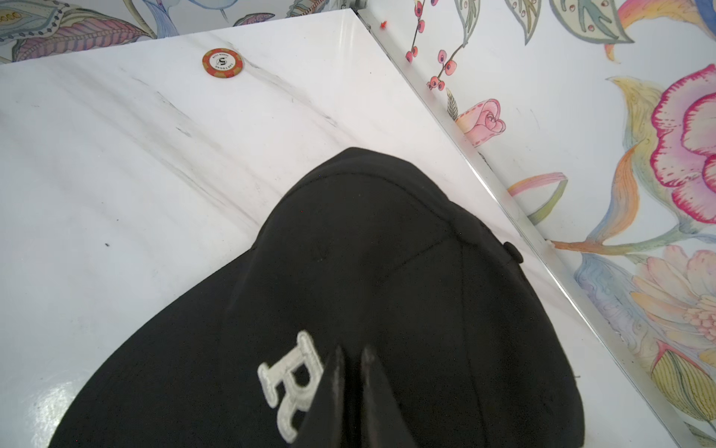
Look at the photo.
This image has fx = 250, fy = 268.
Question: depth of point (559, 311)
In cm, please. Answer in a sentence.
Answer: Relative to the camera, point (559, 311) sits at a depth of 23.9 centimeters.

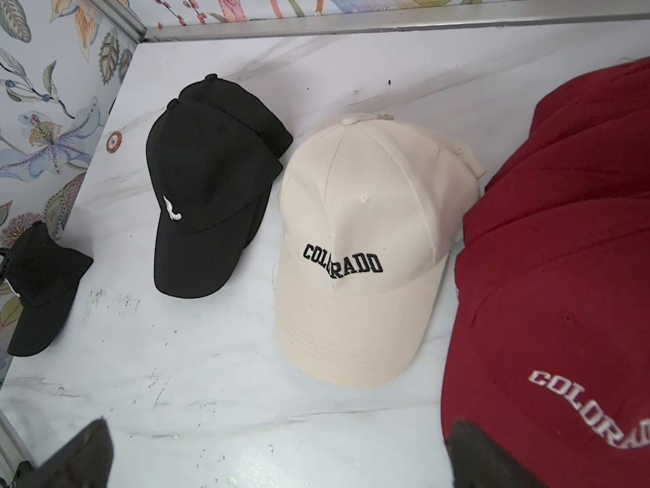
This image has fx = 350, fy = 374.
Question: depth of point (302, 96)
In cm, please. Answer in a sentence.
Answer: Relative to the camera, point (302, 96) sits at a depth of 46.0 centimeters.

